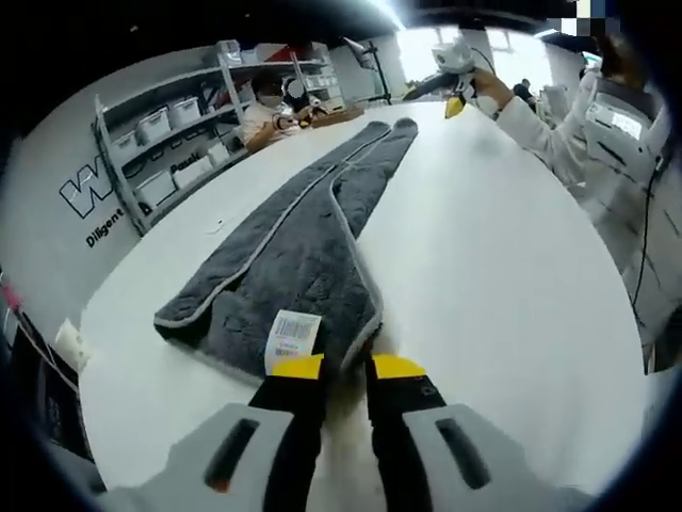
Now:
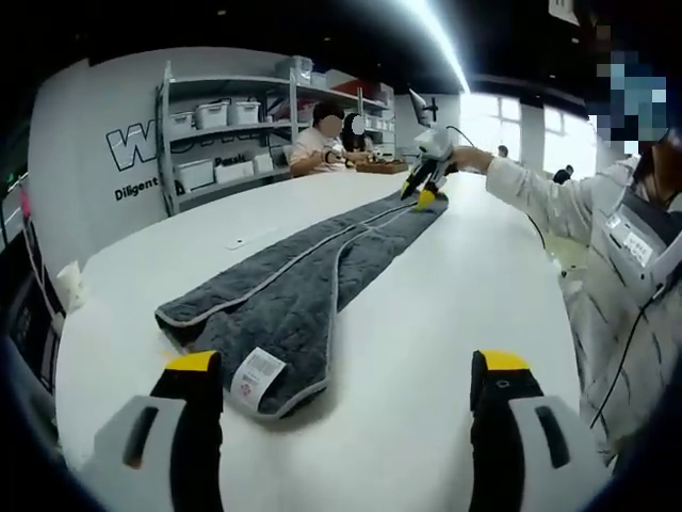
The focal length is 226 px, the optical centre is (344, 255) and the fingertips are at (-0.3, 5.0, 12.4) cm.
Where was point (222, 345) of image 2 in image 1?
[237, 325]
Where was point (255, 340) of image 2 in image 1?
[274, 307]
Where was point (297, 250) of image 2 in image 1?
[285, 203]
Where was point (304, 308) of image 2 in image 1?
[317, 250]
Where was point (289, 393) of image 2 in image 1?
[338, 349]
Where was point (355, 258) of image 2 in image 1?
[348, 192]
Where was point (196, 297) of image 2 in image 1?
[191, 286]
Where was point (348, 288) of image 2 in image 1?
[354, 218]
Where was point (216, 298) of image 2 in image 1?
[214, 279]
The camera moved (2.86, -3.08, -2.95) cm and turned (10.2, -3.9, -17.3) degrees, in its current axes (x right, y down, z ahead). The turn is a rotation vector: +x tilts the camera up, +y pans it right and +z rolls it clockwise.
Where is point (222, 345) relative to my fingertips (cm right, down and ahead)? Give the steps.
Match in image 1: (237, 325)
Lens distortion: too large to triangulate
Depth by eye ≈ 18.6 cm
Right of the camera ≈ -12.1 cm
Down from the camera ≈ 8.8 cm
From the fingertips = (right, down, depth) - fingertips = (-12.1, 8.8, 18.6) - (-0.3, 5.0, 12.4) = (-11.8, 3.8, 6.2) cm
If I closed now, would that point be between the fingertips? no
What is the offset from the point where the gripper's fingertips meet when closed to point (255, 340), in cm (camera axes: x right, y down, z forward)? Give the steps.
Match in image 1: (274, 307)
Lens distortion: too large to triangulate
Depth by eye ≈ 19.8 cm
Right of the camera ≈ -8.8 cm
Down from the camera ≈ 8.4 cm
From the fingertips = (right, down, depth) - fingertips = (-8.8, 8.4, 19.8) - (-0.3, 5.0, 12.4) = (-8.5, 3.4, 7.4) cm
If I closed now, would that point be between the fingertips? no
